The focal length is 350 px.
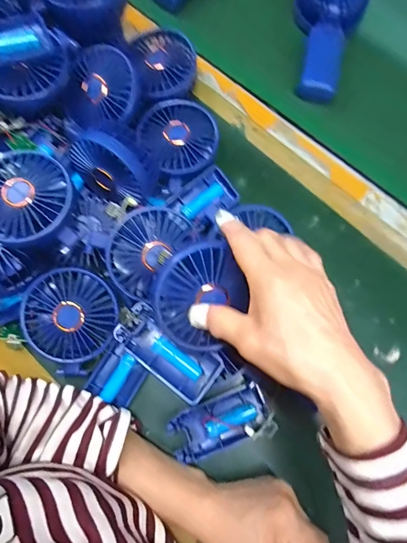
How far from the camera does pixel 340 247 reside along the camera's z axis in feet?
1.271

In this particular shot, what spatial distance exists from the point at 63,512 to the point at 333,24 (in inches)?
21.57

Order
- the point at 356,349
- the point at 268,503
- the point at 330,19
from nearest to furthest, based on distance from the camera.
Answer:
the point at 356,349, the point at 268,503, the point at 330,19

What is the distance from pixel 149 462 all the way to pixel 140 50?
0.433m

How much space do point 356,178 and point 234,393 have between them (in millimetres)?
279

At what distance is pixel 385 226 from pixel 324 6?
284mm

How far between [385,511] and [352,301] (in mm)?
216

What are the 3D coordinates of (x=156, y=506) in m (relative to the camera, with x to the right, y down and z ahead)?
(-0.038, 0.185, 0.280)

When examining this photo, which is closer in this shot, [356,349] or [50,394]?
[356,349]

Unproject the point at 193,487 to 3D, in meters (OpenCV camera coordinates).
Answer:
(-0.009, 0.181, 0.298)

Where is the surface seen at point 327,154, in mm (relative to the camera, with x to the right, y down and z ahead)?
(147, -139, 424)

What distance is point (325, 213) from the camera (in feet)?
1.304

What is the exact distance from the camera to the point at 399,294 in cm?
36.7

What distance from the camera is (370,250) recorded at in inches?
14.95

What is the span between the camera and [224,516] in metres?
0.274

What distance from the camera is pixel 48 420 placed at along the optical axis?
0.285m

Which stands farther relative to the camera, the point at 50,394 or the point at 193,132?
the point at 193,132

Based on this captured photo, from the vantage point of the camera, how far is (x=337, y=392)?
0.203 m

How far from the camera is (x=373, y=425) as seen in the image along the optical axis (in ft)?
0.649

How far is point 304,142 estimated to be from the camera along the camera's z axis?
1.391 ft

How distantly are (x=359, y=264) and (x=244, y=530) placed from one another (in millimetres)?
267

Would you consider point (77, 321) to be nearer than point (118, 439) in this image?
No

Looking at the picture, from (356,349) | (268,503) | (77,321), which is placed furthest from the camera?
(77,321)
